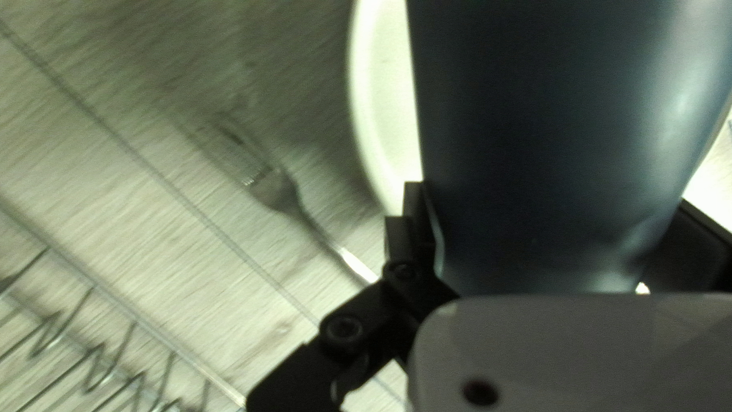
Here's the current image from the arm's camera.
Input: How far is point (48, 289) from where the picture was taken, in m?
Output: about 0.213 m
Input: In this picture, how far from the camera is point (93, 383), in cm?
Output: about 23.5 cm
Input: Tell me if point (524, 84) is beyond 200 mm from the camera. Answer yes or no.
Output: no
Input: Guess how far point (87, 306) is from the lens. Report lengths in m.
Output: about 0.221 m
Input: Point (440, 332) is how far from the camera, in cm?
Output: about 7.5 cm
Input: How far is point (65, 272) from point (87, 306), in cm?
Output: about 2.2 cm
